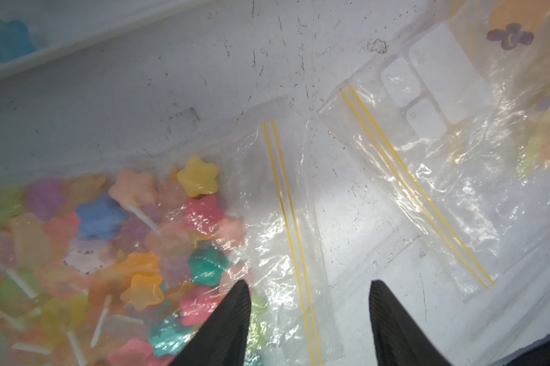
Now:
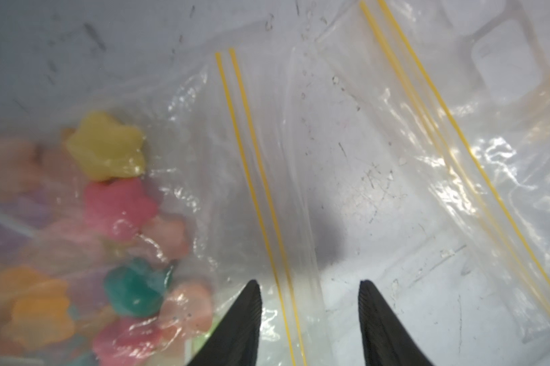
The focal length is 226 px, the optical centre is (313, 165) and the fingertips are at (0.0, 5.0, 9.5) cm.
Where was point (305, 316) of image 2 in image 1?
[314, 290]
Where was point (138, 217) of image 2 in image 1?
[213, 220]
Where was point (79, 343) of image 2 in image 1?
[170, 304]
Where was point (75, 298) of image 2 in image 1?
[171, 272]
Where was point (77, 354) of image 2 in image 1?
[166, 313]
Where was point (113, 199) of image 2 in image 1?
[200, 208]
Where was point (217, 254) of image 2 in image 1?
[260, 244]
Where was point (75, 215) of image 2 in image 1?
[179, 218]
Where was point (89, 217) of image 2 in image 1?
[186, 219]
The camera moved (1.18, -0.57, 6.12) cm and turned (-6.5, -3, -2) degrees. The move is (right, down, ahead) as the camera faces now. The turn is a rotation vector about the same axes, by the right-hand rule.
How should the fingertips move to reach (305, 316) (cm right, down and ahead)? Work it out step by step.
In image 1: (314, 290)
Lens distortion: small
With the camera's turn undone = (314, 290) rotated by (6.5, 3, 2) degrees = (322, 259)
Shift in y = 259 − 316 = -57 px
Pixels from centre = 259 − 165 = 94 px
Depth = (focal length × move down − pixels from centre × move ahead) / shift = (226 × (-0.57) − 94 × 6.12) / (-57) = (-128.82 − 575.28) / (-57) = -704.1 / (-57) = 12.4 cm
Right of the camera ≈ -0.4 cm
Down from the camera ≈ 7.8 cm
From the fingertips = (right, down, depth) − fingertips = (-0.4, 7.8, 12.4) − (0.0, 5.0, 9.5) = (-0.4, 2.8, 2.9) cm
Is that point where the fingertips would close? no
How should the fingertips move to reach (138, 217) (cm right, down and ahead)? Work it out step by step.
In image 1: (213, 220)
Lens distortion: small
With the camera's turn undone = (213, 220) rotated by (6.5, 3, 2) degrees = (227, 189)
Shift in x = 227 − 138 = 89 px
Pixels from centre = 227 − 313 = -86 px
Depth = (focal length × move right − pixels from centre × move ahead) / shift = (226 × 1.18 − (-86) × 6.12) / 89 = (266.68 − (-526.32)) / 89 = 793 / 89 = 8.9 cm
Right of the camera = (x − centre x) × depth / focal length = (138 − 313) × 8.9 / 226 = -6.9 cm
Down from the camera = (y − centre y) × depth / focal length = (217 − 165) × 8.9 / 226 = 2.0 cm
From the fingertips = (right, down, depth) − fingertips = (-6.9, 2.0, 8.9) − (0.0, 5.0, 9.5) = (-6.9, -3.0, -0.6) cm
Is that point where the fingertips would close? no
